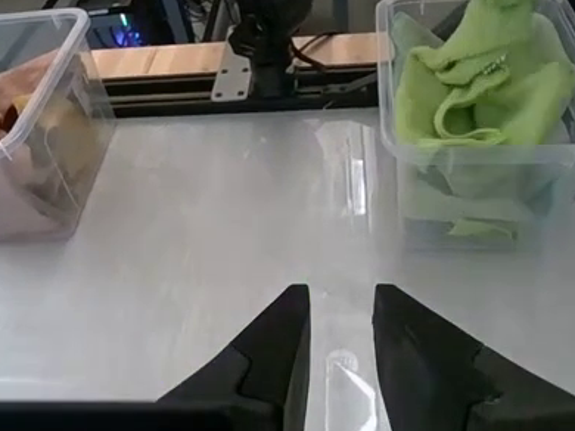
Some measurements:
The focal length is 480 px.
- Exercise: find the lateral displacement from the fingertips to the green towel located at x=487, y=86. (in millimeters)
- Right 148 millimeters.
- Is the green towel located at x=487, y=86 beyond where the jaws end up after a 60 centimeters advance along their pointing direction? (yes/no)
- No.
